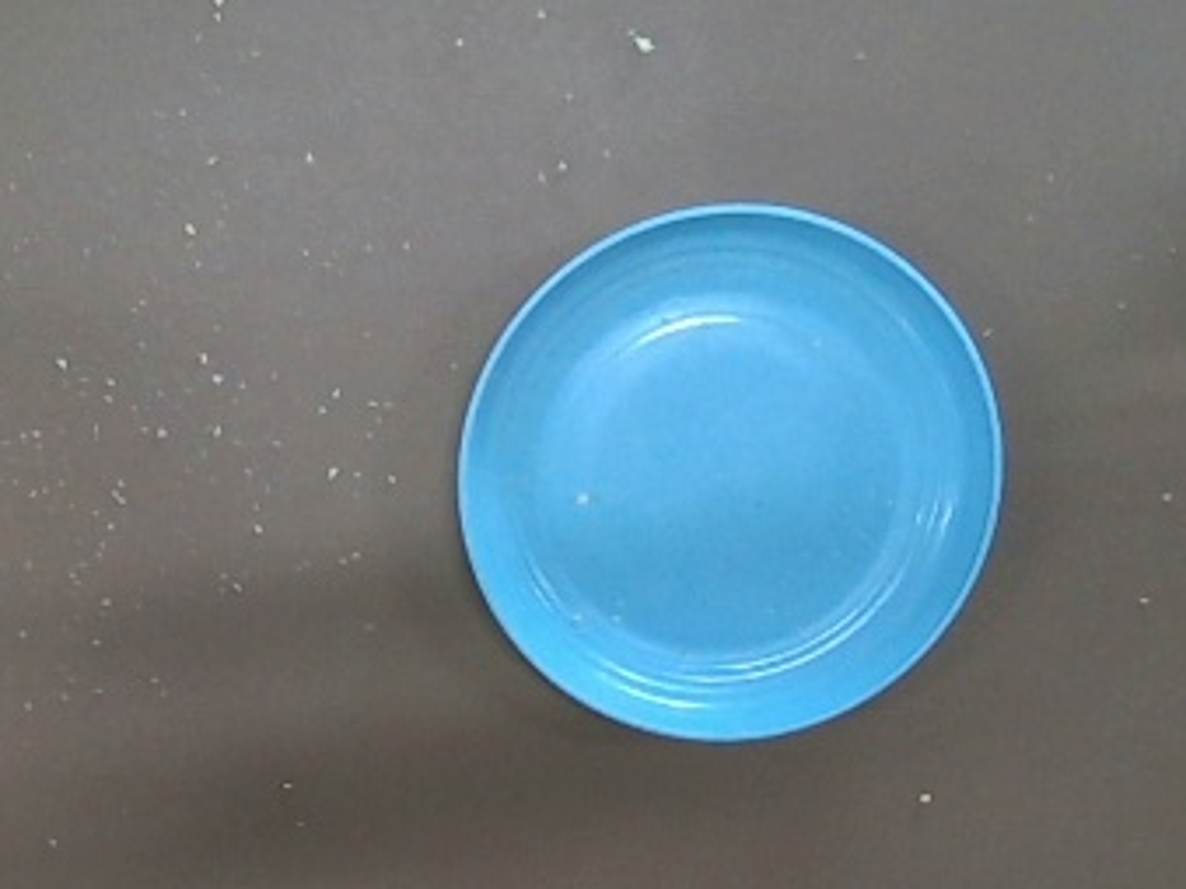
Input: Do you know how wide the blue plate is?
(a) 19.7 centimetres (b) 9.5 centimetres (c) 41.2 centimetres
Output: a
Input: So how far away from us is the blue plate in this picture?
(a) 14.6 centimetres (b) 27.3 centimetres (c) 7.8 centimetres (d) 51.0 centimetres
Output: d
